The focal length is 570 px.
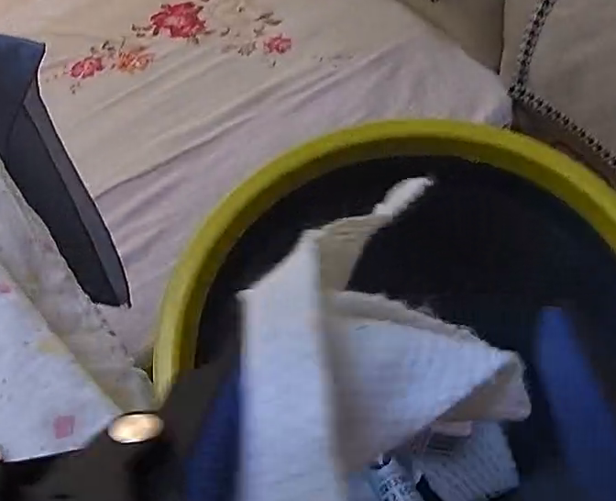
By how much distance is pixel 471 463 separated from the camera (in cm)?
34.4

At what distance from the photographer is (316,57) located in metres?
0.952

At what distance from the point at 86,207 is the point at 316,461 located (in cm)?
48.0

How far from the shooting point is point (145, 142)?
0.902 m

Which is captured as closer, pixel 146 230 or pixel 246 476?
pixel 246 476

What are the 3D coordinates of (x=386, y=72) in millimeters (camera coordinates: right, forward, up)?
(129, 916, 299)

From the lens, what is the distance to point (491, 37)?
816 millimetres

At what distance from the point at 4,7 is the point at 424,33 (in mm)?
1043

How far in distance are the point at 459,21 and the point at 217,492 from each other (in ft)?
2.955

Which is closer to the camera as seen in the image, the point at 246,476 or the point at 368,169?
the point at 246,476

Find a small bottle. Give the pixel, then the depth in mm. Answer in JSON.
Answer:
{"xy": [399, 490], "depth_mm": 328}

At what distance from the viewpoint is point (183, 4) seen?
1.079 m

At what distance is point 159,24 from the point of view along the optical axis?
41.49 inches

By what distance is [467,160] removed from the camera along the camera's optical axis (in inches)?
10.70

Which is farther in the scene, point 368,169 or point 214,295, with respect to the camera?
point 368,169

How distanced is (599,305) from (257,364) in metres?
0.218

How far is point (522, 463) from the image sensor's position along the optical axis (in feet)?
1.133

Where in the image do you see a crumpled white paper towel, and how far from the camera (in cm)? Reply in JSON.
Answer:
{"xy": [307, 403], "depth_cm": 9.7}

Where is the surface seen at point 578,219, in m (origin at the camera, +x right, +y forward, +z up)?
(0.131, 0.252, 0.013)
